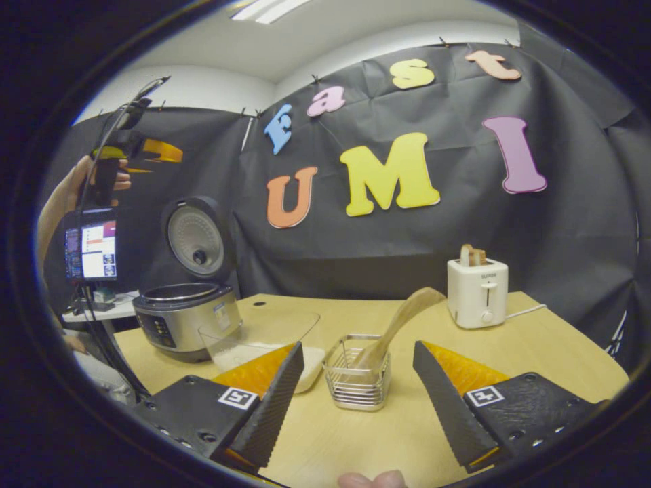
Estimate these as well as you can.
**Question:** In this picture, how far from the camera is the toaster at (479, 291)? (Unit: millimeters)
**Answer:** 386

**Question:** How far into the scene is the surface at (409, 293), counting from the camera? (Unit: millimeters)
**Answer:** 695

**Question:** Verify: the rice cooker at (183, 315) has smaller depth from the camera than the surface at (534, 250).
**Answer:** Yep

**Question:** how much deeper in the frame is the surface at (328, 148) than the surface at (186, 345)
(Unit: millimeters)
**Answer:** 580

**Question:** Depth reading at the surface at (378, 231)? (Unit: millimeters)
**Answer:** 754

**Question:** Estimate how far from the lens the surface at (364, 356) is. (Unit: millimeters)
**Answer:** 244

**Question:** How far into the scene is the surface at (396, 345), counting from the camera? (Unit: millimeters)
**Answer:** 409

